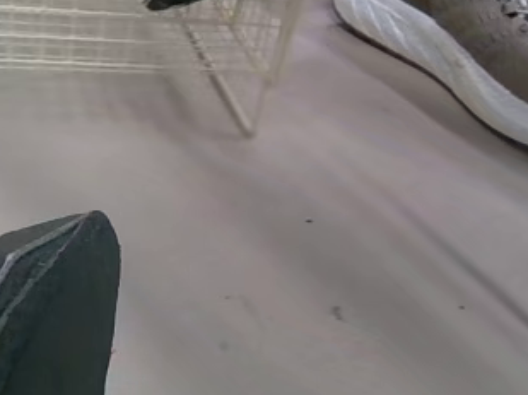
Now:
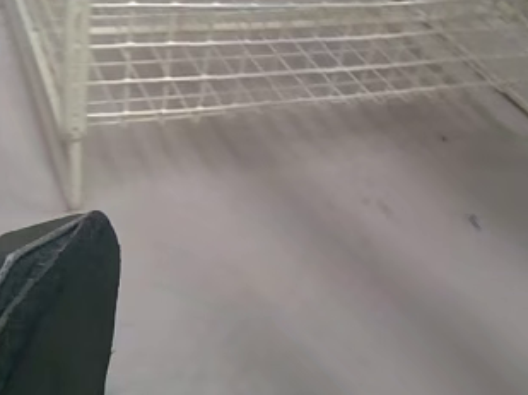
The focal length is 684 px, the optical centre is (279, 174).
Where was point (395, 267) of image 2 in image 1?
[246, 383]
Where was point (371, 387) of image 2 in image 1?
out of view
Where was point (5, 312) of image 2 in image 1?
on the gripper
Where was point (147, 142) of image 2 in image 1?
out of view
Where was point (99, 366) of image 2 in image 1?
on the gripper
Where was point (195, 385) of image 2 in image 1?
out of view
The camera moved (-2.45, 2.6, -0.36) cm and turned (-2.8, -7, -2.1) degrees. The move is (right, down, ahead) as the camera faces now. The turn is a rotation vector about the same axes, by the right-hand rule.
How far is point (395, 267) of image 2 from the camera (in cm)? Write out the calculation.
Same point in image 1: (246, 383)
Lens distortion: small
With the camera's turn undone = (246, 383) rotated by (2.8, 7, 2.1) degrees = (323, 347)
Shift in y = 347 - 267 = 80 px
Pixels from centre = 347 - 174 = 173 px
Depth = (focal length · move down - pixels from centre · move ahead) / shift = (684 · 2.6 - 173 · (-0.36)) / 80 = (1778.4 - (-62.28)) / 80 = 1840.68 / 80 = 23.0 cm
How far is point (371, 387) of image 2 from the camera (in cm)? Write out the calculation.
Same point in image 1: out of view, so can't triangulate
Estimated depth ≈ 18.6 cm
